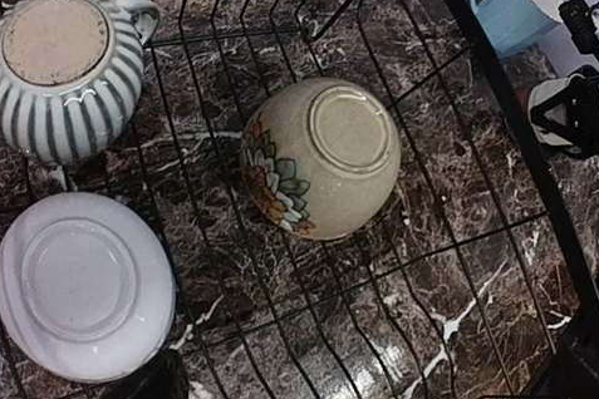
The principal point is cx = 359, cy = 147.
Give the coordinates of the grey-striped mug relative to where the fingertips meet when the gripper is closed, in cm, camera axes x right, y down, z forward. -14.9, -9.5, 8.0
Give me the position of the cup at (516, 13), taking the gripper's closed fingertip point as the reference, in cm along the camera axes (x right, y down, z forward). 16.9, -20.1, 34.4
